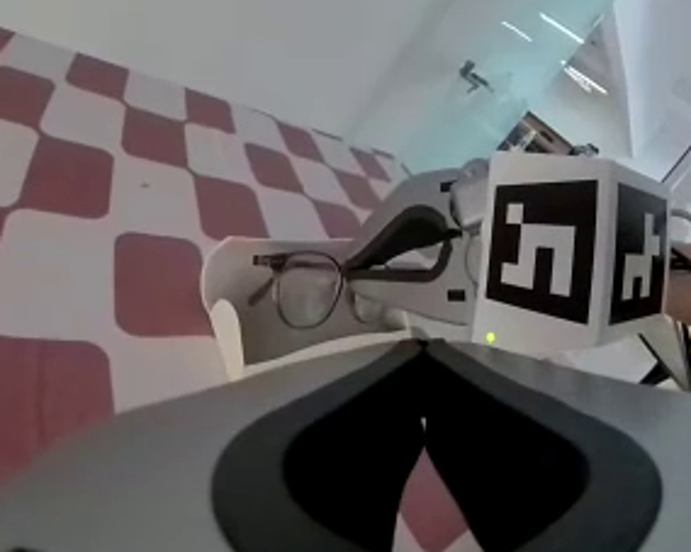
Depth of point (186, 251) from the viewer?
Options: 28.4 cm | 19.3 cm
28.4 cm
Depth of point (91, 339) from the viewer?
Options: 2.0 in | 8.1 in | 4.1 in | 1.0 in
8.1 in
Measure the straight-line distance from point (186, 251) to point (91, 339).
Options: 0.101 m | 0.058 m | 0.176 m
0.101 m
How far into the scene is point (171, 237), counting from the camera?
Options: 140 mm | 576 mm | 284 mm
284 mm
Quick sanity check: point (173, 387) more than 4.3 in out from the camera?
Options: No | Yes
Yes
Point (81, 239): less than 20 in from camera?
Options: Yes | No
Yes
